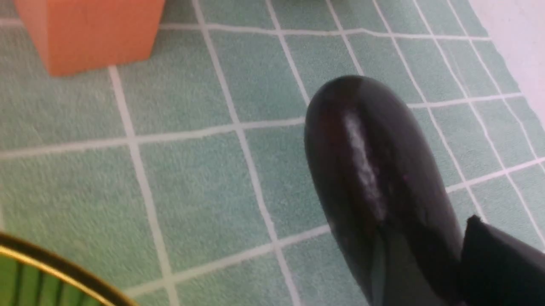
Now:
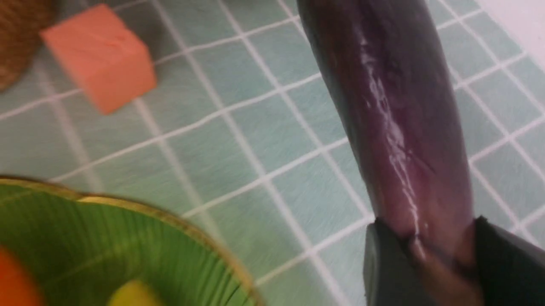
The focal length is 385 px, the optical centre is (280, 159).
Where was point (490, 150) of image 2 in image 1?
hidden
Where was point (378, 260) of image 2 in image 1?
on the gripper
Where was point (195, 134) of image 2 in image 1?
[190, 149]
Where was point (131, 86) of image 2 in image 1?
[112, 47]
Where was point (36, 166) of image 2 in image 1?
out of view
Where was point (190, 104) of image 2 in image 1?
[192, 102]
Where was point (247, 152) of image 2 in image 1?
[259, 197]
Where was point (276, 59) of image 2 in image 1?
[316, 77]
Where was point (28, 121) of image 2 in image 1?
out of view
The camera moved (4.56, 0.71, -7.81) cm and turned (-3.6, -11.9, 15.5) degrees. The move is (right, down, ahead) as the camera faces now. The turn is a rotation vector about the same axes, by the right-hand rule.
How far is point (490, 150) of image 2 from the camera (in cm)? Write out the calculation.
Match in image 1: hidden, so can't triangulate
Estimated depth ≈ 25.3 cm
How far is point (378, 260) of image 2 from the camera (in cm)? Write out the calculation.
Match in image 1: it moves with the camera, so can't triangulate
Estimated depth ≈ 9.0 cm
